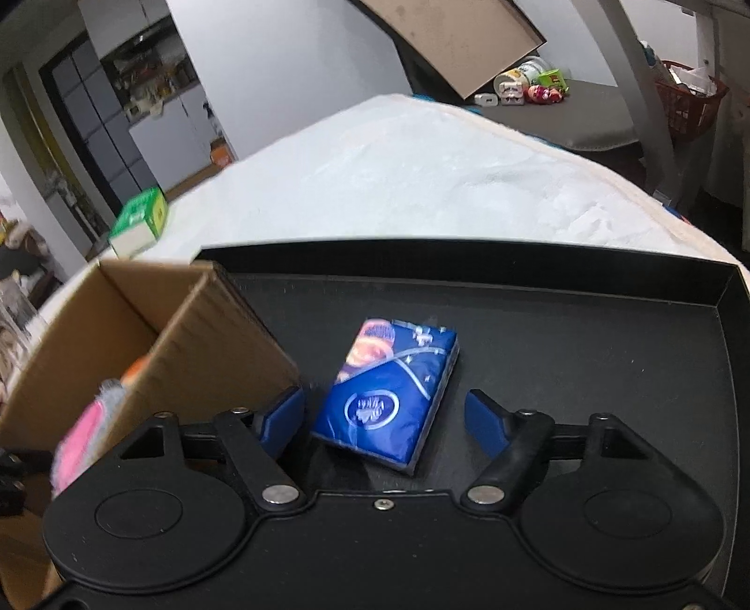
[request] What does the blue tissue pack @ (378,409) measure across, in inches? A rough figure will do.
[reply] 2in wide.
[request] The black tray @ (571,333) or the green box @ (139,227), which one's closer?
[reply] I'd say the black tray.
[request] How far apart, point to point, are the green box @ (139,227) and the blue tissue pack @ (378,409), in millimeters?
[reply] Best guess: 531mm.
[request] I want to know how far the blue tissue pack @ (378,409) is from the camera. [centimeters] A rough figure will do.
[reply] I'd estimate 14cm.
